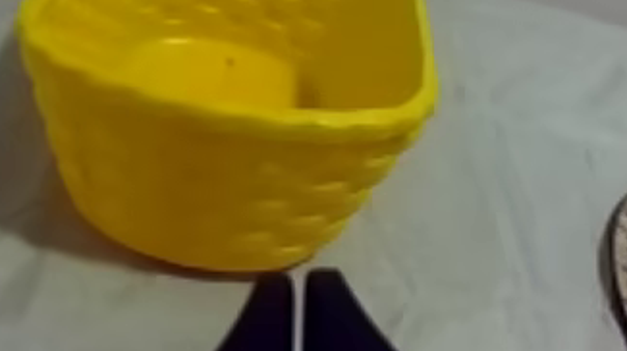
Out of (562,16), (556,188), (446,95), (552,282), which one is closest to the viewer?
(552,282)

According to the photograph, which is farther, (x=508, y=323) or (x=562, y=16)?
(x=562, y=16)

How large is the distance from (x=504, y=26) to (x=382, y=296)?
0.372 m

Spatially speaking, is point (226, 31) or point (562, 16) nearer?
point (226, 31)

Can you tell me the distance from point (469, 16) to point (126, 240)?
0.427 meters

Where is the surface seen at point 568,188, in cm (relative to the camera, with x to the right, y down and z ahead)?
(17.7, 1.0, 49.9)

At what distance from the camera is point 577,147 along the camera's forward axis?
21.29 inches

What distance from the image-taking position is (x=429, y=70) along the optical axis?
332mm

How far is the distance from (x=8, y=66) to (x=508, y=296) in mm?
335

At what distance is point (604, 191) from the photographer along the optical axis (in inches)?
19.91

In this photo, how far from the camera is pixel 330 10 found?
0.487 meters

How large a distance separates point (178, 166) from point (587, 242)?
0.929 feet

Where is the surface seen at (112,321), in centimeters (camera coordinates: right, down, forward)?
(-9.1, 6.7, 32.8)

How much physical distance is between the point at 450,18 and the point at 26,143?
39.7 centimetres

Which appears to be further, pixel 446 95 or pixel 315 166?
pixel 446 95

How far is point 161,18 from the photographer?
0.487 meters

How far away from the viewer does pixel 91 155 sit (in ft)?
1.020

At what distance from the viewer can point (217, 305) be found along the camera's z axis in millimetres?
351

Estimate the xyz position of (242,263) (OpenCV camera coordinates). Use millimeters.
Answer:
(-34, 42, 354)

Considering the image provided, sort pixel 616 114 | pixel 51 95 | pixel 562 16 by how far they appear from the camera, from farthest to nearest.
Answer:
1. pixel 562 16
2. pixel 616 114
3. pixel 51 95

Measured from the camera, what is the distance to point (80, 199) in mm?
348

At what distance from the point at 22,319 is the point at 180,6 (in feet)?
0.833

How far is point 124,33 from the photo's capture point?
1.530ft
